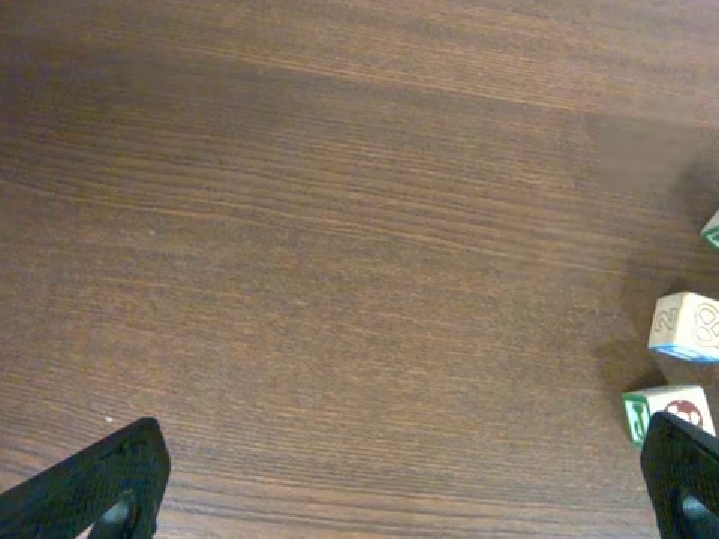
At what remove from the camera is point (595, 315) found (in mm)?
276

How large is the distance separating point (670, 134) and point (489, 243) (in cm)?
14.3

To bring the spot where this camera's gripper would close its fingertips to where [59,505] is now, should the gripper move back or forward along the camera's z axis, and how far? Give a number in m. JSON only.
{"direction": "back", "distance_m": 0.024}

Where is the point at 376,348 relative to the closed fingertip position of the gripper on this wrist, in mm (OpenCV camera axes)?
(2, 11, 187)

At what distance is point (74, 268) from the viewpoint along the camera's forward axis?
305 mm

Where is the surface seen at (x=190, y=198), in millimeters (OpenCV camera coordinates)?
(-102, -44, 309)

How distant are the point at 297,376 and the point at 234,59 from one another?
0.689 feet

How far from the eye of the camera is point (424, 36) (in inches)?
12.71

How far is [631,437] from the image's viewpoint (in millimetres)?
260

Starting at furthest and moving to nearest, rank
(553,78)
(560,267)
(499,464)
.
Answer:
(553,78) → (560,267) → (499,464)

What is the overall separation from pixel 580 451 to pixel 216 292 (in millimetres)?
228

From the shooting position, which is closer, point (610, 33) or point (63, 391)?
point (63, 391)

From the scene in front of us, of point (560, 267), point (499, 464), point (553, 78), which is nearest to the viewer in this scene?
point (499, 464)

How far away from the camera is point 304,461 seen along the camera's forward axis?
0.272 meters

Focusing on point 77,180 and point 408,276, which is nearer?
point 408,276

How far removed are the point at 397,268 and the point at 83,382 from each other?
0.190 m

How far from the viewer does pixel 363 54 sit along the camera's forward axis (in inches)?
12.71

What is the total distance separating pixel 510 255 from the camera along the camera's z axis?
0.287 metres

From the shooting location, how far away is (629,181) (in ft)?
0.956

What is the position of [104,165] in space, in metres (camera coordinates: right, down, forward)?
(-0.158, -0.065, 0.318)

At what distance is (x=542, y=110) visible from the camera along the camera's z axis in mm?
306

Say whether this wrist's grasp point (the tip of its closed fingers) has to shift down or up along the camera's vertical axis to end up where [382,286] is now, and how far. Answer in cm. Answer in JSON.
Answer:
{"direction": "up", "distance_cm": 2.4}

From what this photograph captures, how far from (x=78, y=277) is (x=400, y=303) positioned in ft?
0.626

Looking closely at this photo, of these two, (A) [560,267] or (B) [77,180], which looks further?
(B) [77,180]

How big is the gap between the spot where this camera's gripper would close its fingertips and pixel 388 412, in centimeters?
18.5

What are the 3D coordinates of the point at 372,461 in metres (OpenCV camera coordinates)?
(0.008, 0.106, 0.269)

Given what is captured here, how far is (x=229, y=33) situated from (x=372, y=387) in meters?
0.249
